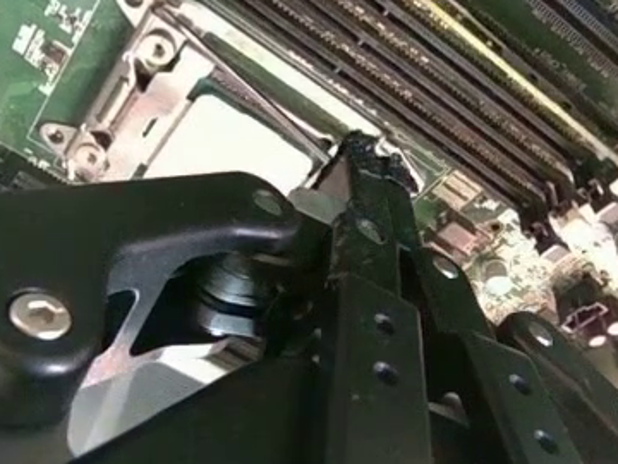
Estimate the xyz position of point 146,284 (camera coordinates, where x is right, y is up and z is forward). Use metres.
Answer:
(-0.022, -0.007, 0.094)

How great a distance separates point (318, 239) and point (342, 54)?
7.9 centimetres

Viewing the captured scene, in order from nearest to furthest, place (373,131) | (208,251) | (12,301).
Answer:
1. (12,301)
2. (208,251)
3. (373,131)

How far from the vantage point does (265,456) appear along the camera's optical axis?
0.072 m

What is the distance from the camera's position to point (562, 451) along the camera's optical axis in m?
0.081

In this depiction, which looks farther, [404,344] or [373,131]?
[373,131]

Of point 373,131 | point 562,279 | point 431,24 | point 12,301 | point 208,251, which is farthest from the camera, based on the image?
point 562,279

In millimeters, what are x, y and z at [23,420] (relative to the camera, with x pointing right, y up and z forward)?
(-29, -19, 69)

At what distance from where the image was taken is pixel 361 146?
15.3 centimetres

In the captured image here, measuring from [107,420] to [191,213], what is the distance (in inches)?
6.46

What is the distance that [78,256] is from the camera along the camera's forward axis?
0.081 meters

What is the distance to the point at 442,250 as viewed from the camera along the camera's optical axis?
8.33 inches

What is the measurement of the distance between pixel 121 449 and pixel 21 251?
26mm

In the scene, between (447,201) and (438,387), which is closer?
(438,387)

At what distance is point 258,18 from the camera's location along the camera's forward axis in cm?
17.3

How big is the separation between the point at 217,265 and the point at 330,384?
3.5 cm

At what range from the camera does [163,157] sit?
20.0cm

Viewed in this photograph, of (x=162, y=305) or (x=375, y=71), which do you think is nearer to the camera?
(x=162, y=305)

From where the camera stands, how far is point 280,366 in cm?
8.4

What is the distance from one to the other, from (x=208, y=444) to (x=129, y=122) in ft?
0.466

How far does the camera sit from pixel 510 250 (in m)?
0.218

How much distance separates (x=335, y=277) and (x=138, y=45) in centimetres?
11.0

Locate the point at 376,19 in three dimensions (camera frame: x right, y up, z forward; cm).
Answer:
(1.7, 5.3, 16.9)
